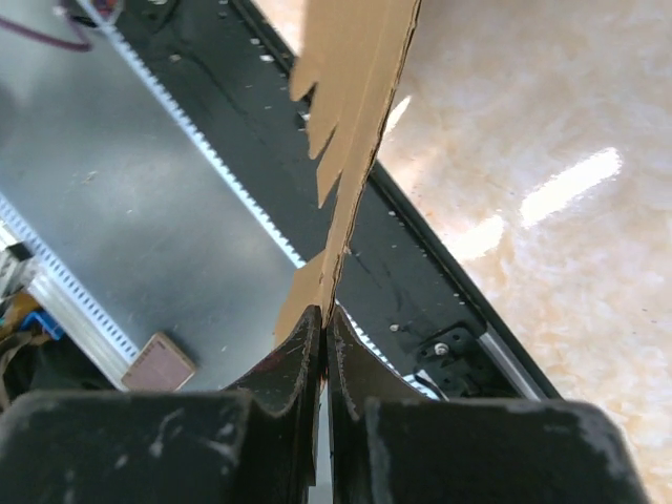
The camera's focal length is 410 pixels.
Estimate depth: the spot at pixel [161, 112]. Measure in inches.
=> Its depth is about 17.5 inches.
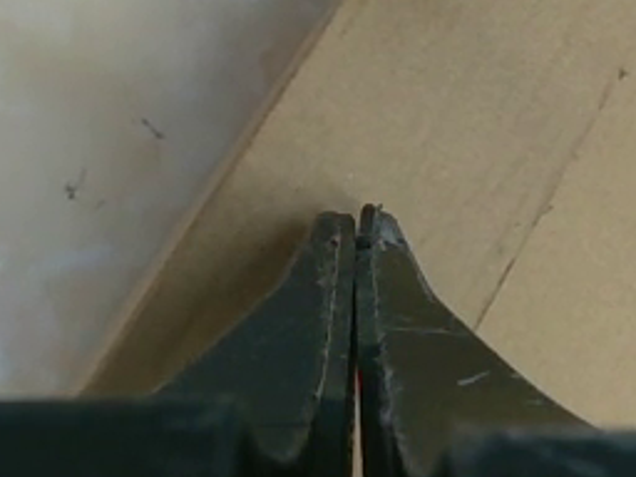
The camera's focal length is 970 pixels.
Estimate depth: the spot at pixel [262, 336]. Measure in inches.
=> Its depth is about 3.8 inches.
